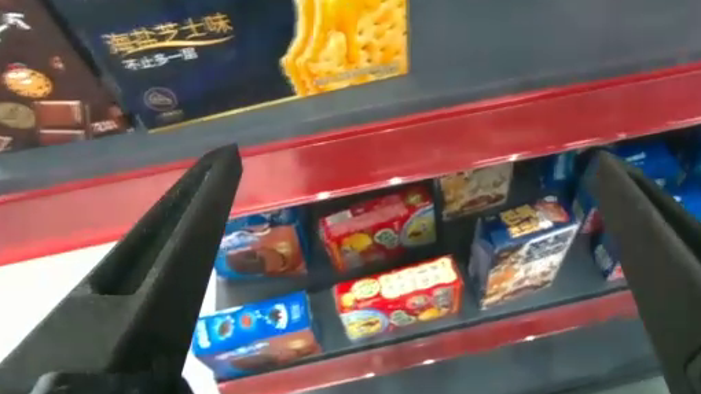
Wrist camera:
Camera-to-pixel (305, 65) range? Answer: Roughly 24.6 cm from the viewpoint.
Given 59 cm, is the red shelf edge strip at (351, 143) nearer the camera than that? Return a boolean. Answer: true
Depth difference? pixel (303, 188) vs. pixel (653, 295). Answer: Estimated 16.6 cm.
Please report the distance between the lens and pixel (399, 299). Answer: The camera is 52.6 cm from pixel (399, 299).
